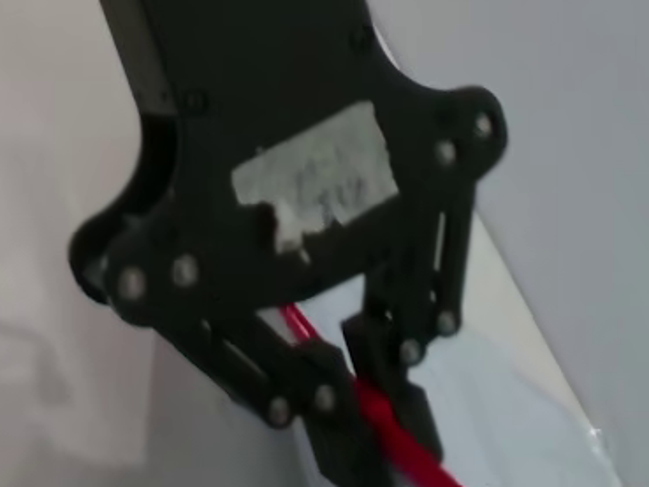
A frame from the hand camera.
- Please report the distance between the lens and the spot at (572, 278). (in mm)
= 513
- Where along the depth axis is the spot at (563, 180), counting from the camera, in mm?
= 513
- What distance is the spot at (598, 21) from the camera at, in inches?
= 19.4
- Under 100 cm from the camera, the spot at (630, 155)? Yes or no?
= yes
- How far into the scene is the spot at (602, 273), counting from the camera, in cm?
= 50.1
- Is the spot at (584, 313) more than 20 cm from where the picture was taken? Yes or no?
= yes
